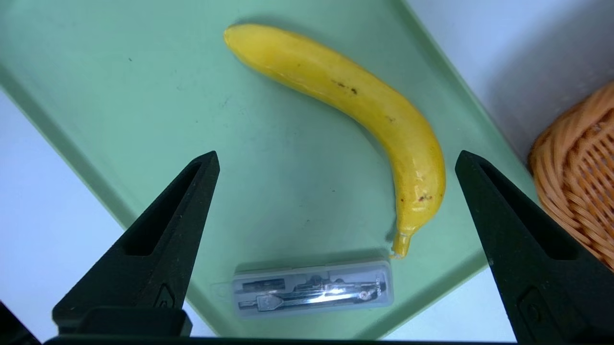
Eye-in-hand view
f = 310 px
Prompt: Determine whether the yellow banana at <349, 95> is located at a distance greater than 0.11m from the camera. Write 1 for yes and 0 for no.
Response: 1

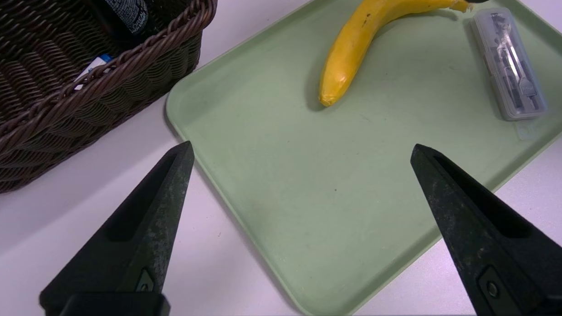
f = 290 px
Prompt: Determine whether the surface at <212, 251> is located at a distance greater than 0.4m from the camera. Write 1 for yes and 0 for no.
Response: 0

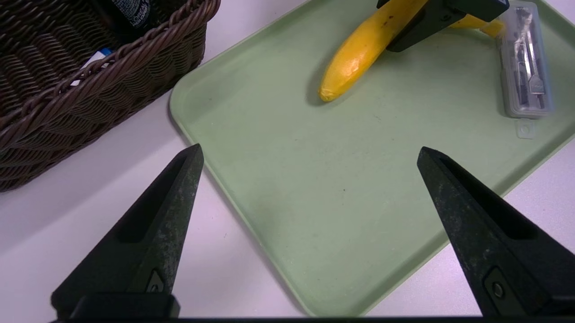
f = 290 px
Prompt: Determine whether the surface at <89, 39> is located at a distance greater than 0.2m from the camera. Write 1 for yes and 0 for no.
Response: 1

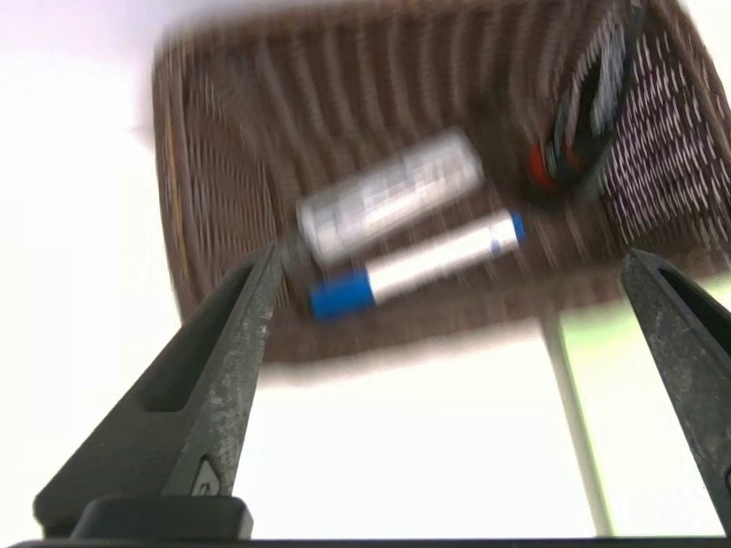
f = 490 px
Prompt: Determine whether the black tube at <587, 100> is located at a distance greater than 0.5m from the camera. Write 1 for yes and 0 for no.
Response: 0

